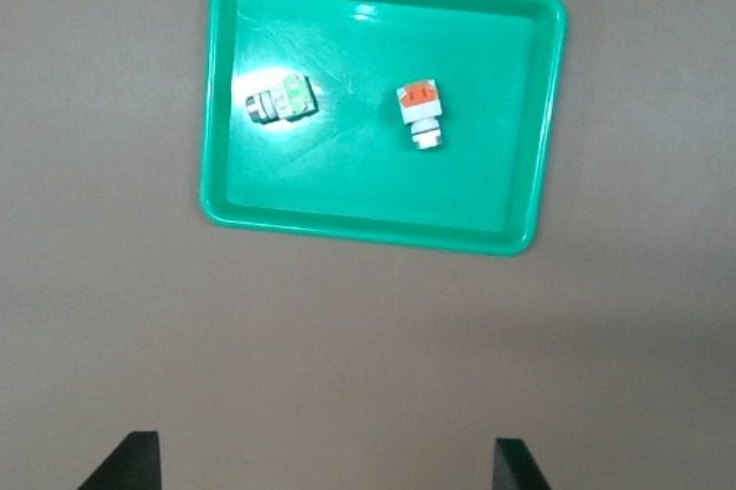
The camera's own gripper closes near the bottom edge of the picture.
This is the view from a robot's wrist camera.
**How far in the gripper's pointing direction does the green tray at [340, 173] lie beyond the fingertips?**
432 mm

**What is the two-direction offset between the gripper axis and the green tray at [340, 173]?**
14 mm to the left; 110 mm up

